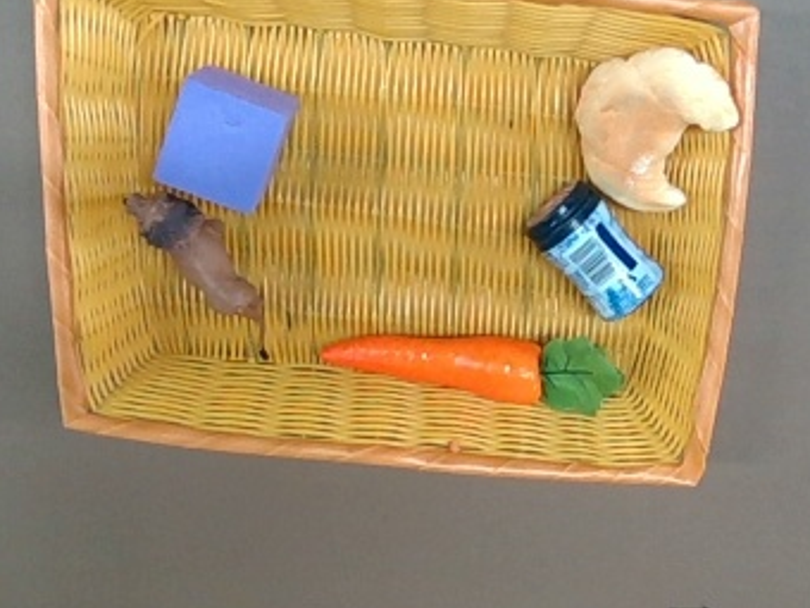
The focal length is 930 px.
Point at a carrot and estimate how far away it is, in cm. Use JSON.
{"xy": [568, 375], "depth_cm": 57.2}
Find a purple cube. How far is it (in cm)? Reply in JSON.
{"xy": [229, 120], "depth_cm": 50.7}
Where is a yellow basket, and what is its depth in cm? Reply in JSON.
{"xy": [437, 82], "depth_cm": 56.2}
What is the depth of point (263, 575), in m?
0.648
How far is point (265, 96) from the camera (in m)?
0.527
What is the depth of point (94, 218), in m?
0.542
